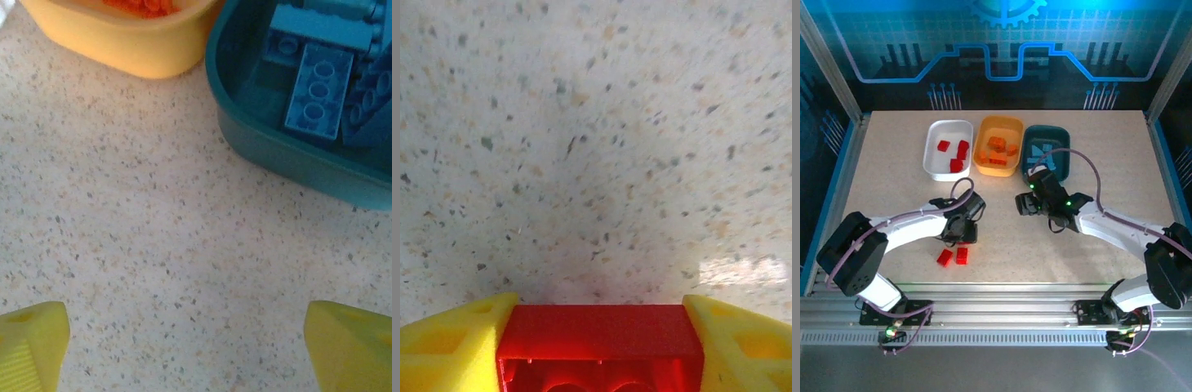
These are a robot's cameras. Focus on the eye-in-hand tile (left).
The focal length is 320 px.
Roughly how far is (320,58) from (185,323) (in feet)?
0.63

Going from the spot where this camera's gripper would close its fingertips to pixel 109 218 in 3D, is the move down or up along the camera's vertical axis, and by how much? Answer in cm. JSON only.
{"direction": "up", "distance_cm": 2.1}

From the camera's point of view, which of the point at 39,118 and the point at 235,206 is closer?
the point at 235,206

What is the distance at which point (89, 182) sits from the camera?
0.22 meters

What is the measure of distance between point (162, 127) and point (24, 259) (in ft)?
0.42

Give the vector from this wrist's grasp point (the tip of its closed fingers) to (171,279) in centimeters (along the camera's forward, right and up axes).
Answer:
(10.5, -1.2, -1.6)

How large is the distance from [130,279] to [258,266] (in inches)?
3.14

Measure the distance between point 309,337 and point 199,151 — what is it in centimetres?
15.2

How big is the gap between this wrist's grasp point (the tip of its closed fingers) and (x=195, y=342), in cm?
10.8

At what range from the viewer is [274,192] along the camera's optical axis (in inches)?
8.40

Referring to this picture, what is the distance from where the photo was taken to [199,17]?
0.18 metres

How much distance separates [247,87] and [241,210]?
0.09m

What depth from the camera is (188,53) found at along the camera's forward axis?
21.1cm

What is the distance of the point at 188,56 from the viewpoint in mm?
214

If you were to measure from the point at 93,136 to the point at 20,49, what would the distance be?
0.10 metres

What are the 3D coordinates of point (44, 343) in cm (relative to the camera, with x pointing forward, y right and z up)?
(7.7, -3.8, -3.7)

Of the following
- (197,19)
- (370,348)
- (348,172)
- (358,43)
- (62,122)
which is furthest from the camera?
(62,122)

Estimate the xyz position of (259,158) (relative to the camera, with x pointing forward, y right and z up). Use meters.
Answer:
(0.192, 0.037, 0.022)

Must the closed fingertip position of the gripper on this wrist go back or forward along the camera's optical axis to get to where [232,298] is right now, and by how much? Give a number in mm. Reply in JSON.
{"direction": "forward", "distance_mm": 102}

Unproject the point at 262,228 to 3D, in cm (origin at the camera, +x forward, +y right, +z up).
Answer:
(20.7, 4.2, -2.1)

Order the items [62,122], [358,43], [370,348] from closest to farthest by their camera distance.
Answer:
[370,348], [358,43], [62,122]

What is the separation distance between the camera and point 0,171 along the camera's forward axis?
0.22 meters

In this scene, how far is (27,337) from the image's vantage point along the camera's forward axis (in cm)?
6.9

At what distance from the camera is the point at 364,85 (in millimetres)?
197

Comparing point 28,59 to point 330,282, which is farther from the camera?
point 28,59

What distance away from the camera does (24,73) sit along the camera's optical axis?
243 mm

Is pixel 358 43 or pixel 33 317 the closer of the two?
pixel 33 317
